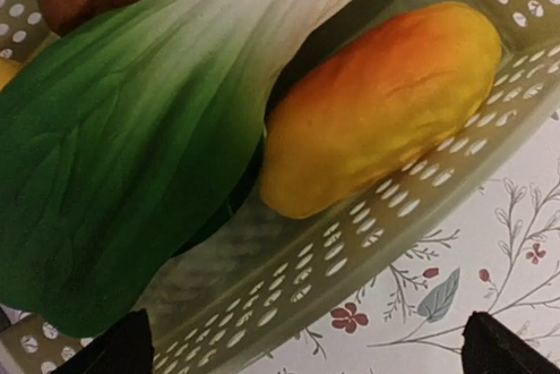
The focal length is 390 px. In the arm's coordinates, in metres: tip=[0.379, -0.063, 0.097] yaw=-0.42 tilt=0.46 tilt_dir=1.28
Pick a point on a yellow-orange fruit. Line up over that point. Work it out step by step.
Yellow-orange fruit: pixel (398, 91)
Where the gripper would land: (311, 316)
Gap right in the image ~ 0.029 m
Gap up in the image ~ 0.070 m
Image right, in the arm's axes = (cos(yaw), sin(yaw)) = (cos(-0.42), sin(-0.42)) = (0.913, -0.408)
Image up, in the arm's axes = (-sin(yaw), cos(yaw)) = (0.408, 0.913)
Move = gap right * image right + gap up * image up = 0.029 * (0.913, -0.408) + 0.070 * (0.408, 0.913) = (0.055, 0.052) m
Target = tip + move = (0.379, -0.063) + (0.055, 0.052) = (0.434, -0.011) m
Distance to move = sqrt(0.055**2 + 0.052**2) = 0.076 m
Lined up before moving (within 0.02 m)? 0.076 >= 0.02, so no
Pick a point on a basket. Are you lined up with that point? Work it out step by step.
Basket: pixel (270, 252)
Where the gripper would land: (311, 316)
Gap right in the image ~ -0.024 m
Gap up in the image ~ -0.002 m
Image right, in the arm's axes = (cos(yaw), sin(yaw)) = (cos(-0.42), sin(-0.42)) = (0.913, -0.408)
Image up, in the arm's axes = (-sin(yaw), cos(yaw)) = (0.408, 0.913)
Move = gap right * image right + gap up * image up = -0.024 * (0.913, -0.408) + (-0.002) * (0.408, 0.913) = (-0.023, 0.008) m
Target = tip + move = (0.379, -0.063) + (-0.023, 0.008) = (0.356, -0.055) m
Distance to move = sqrt((-0.023)**2 + 0.008**2) = 0.024 m
Lined up (within 0.02 m)? 0.024 >= 0.02, so no
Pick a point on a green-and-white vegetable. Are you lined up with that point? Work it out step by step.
Green-and-white vegetable: pixel (118, 142)
Where the gripper would land: (311, 316)
Gap right in the image ~ -0.058 m
Gap up in the image ~ 0.052 m
Image right, in the arm's axes = (cos(yaw), sin(yaw)) = (cos(-0.42), sin(-0.42)) = (0.913, -0.408)
Image up, in the arm's axes = (-sin(yaw), cos(yaw)) = (0.408, 0.913)
Move = gap right * image right + gap up * image up = -0.058 * (0.913, -0.408) + 0.052 * (0.408, 0.913) = (-0.032, 0.071) m
Target = tip + move = (0.379, -0.063) + (-0.032, 0.071) = (0.347, 0.008) m
Distance to move = sqrt((-0.032)**2 + 0.071**2) = 0.078 m
Lined up (within 0.02 m)? 0.078 >= 0.02, so no
